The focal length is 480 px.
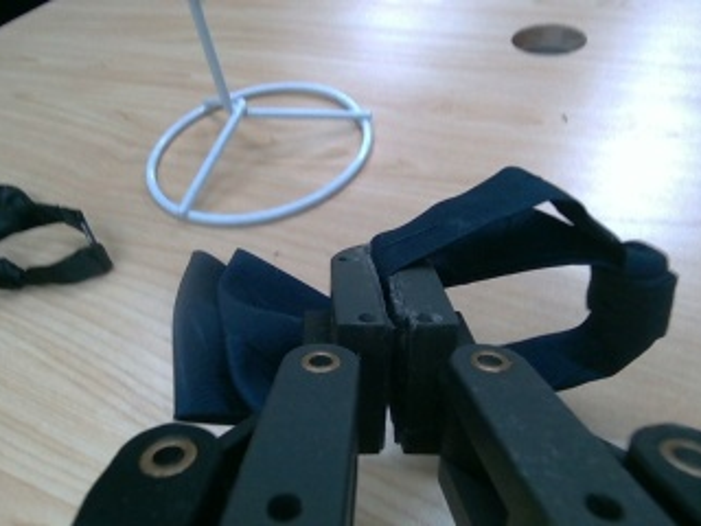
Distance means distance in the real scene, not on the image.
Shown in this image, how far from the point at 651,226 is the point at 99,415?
0.245 metres

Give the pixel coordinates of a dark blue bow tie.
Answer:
(228, 329)

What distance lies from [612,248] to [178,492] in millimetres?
98

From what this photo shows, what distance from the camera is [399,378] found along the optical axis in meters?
0.084

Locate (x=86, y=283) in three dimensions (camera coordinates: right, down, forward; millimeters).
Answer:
(-130, 10, 230)

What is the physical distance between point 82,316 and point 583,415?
21.2cm

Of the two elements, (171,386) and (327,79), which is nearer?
(171,386)

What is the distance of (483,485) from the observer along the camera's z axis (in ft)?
0.233

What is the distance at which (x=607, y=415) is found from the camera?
0.162 meters

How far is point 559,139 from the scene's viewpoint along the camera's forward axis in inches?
10.28

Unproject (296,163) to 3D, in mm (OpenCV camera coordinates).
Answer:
(-31, -57, 274)

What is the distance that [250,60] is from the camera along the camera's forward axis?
37.0 cm

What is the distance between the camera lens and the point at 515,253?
4.60 inches

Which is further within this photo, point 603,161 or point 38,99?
point 38,99

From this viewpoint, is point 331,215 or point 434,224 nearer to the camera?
point 434,224

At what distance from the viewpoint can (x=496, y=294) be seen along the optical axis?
199mm

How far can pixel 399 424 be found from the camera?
8.5 centimetres

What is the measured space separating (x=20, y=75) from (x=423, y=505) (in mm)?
473
